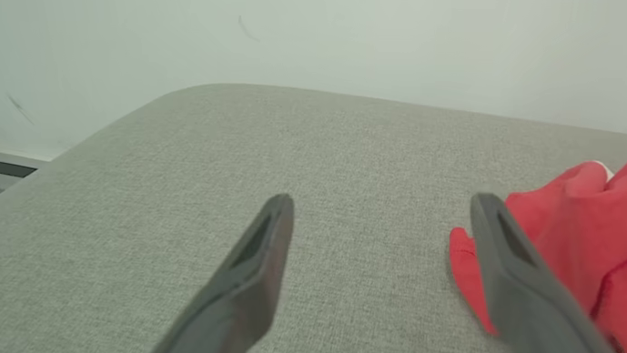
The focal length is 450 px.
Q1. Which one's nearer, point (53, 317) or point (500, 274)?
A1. point (500, 274)

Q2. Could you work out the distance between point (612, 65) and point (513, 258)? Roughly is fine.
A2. roughly 0.61 meters

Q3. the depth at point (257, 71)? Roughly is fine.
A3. roughly 0.70 meters

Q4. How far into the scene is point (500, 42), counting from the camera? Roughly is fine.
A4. roughly 0.58 meters

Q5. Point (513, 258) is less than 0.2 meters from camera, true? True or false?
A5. true

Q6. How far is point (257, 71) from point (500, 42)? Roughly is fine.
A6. roughly 0.36 meters

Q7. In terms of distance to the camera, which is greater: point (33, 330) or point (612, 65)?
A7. point (612, 65)

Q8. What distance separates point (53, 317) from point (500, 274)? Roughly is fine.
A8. roughly 0.24 meters

